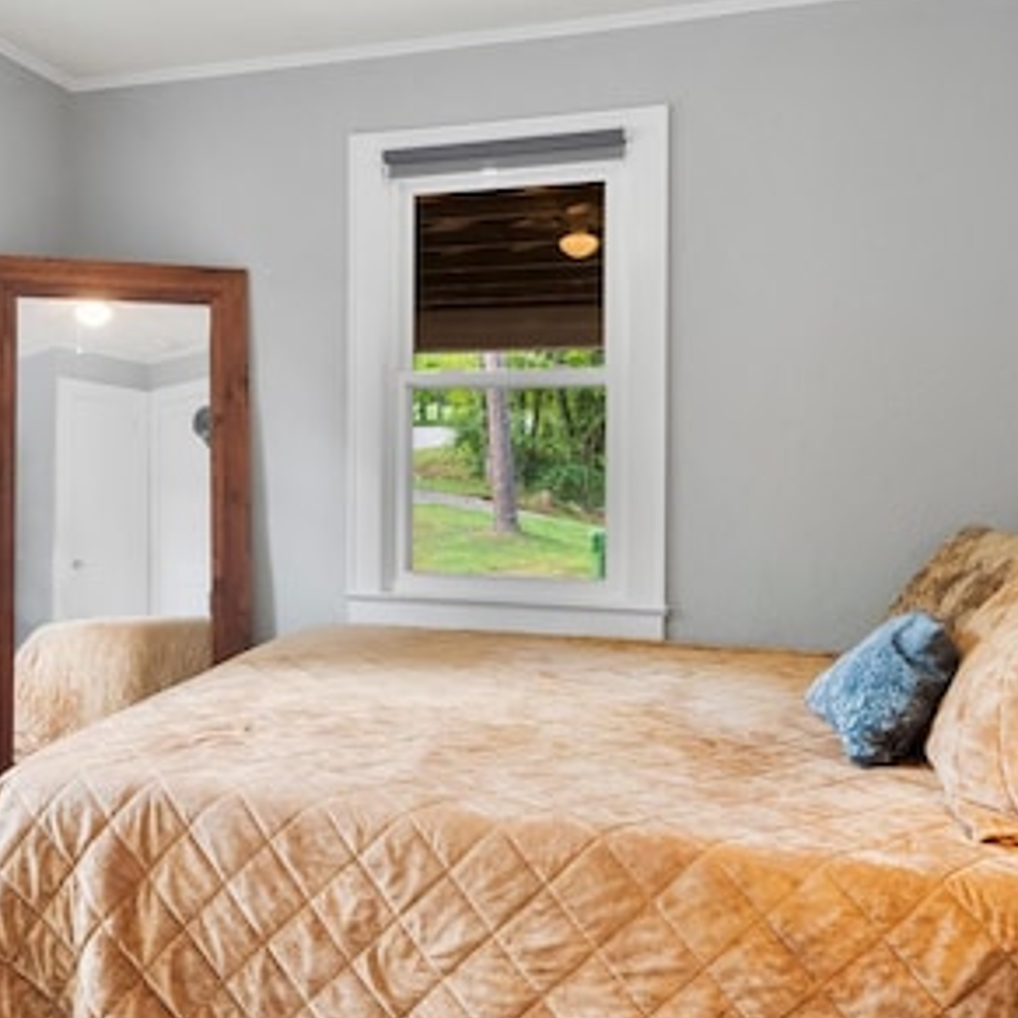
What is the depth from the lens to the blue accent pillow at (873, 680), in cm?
197.5
